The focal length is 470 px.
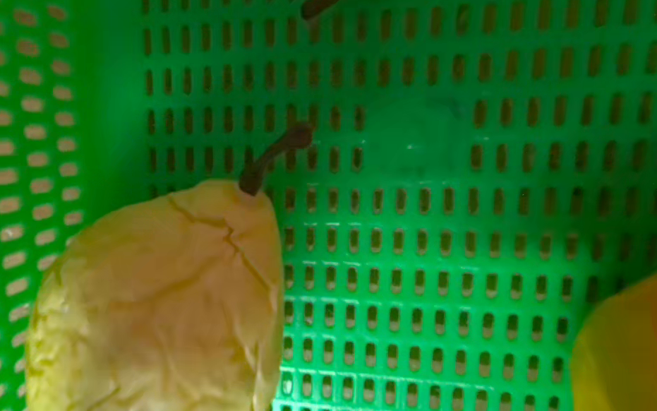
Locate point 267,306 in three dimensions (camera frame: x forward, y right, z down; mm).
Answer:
(105, -14, 21)

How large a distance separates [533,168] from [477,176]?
1.5 centimetres

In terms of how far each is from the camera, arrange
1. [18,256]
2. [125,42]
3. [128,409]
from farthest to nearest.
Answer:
[125,42] > [18,256] > [128,409]

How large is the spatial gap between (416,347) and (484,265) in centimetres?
3.1

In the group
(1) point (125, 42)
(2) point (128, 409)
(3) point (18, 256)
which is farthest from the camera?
(1) point (125, 42)

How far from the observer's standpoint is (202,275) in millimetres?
97

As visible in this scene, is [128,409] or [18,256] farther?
[18,256]

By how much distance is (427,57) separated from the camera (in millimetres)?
147

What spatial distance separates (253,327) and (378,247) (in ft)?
0.209

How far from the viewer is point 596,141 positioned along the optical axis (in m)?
0.151

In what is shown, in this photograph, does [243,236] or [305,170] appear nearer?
[243,236]

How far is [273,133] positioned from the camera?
148mm

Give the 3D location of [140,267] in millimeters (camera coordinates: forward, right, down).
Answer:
(94, -40, 12)

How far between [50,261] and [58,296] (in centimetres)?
3.8

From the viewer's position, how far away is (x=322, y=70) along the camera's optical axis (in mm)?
146

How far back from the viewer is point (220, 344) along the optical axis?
9.6cm

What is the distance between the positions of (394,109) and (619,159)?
0.196 ft

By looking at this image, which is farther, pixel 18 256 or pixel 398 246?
pixel 398 246

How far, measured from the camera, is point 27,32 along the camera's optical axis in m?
0.117

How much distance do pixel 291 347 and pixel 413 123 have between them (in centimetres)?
7.6

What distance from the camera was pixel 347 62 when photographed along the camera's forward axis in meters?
0.146

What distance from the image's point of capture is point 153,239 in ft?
0.319

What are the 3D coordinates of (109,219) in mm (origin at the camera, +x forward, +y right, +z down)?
(103, -51, 3)
